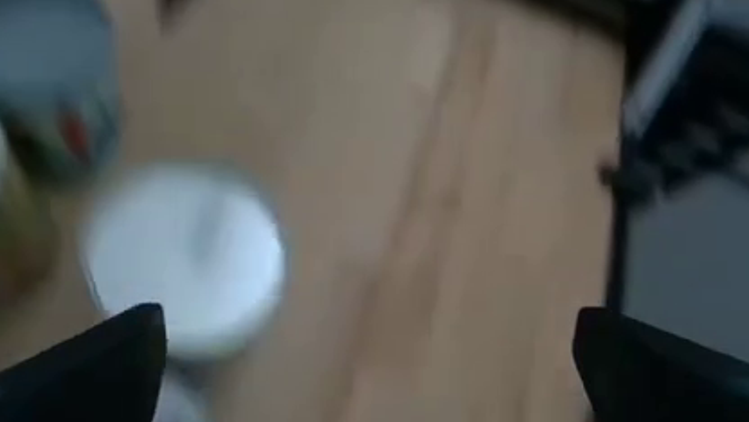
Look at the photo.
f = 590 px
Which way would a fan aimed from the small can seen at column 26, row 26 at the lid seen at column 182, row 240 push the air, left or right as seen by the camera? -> right
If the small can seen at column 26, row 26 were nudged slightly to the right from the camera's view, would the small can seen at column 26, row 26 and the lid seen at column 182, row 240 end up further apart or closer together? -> closer together
